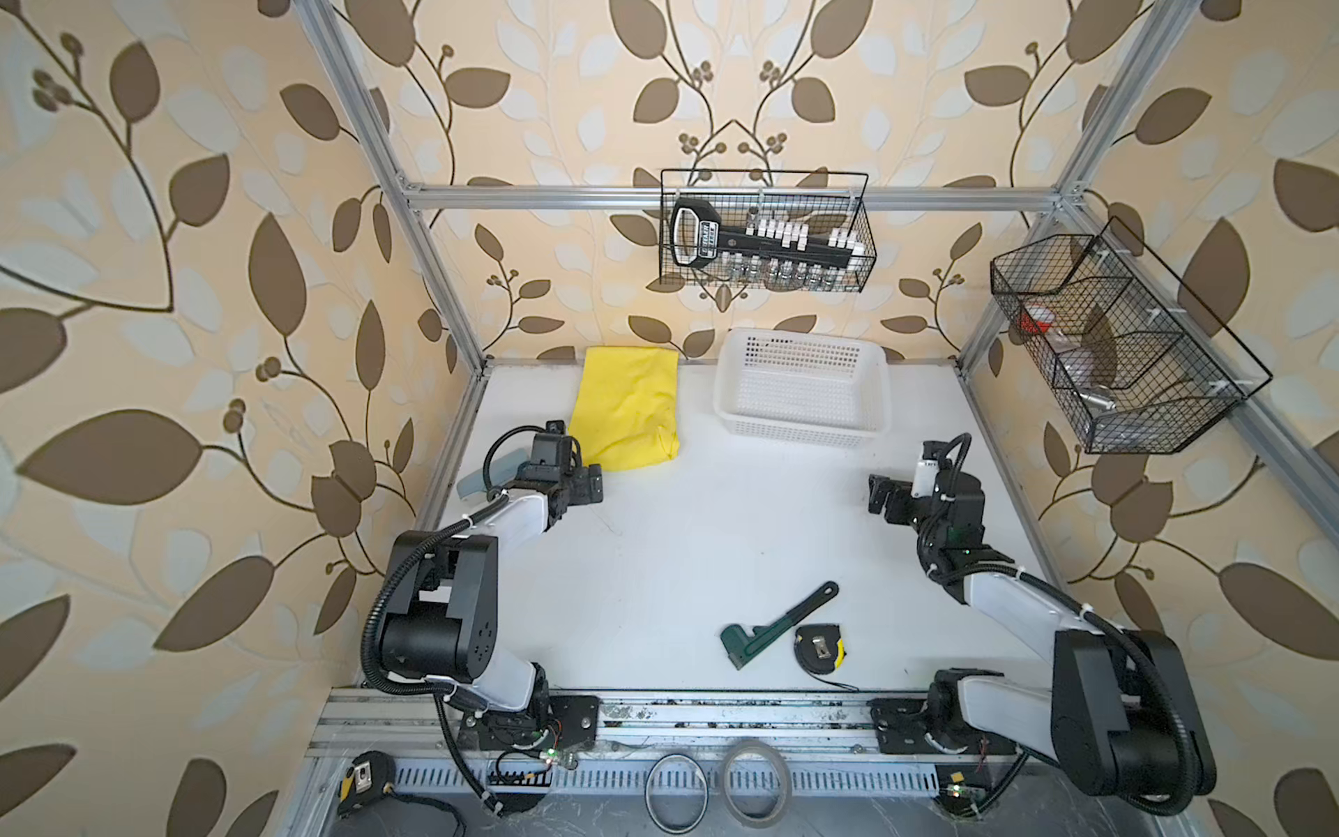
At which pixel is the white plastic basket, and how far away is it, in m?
(787, 385), 1.187 m
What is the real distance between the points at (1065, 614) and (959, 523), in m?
0.194
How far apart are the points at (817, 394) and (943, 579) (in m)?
0.573
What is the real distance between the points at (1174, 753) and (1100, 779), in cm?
6.1
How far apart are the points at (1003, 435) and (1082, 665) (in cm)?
82.8
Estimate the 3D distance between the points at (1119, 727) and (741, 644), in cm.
49.2
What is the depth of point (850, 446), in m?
1.045
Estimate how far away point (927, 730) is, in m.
0.733
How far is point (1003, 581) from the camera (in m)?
0.582
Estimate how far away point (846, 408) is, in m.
1.144
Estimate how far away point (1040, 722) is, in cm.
50.9
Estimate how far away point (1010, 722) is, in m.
0.560
